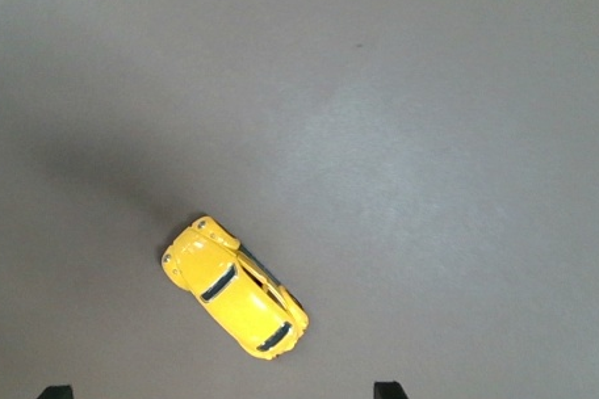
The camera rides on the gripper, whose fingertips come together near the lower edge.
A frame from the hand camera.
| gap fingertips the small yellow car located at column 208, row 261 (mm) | 140 |
